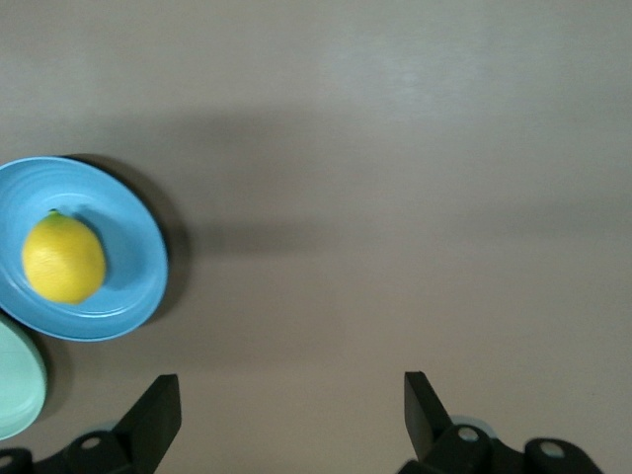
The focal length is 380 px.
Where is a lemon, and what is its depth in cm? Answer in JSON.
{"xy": [62, 258], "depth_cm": 33.9}
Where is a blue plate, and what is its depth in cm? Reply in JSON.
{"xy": [130, 237], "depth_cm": 38.5}
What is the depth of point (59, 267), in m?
0.339
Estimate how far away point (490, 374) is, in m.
0.448
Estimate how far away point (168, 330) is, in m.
0.434
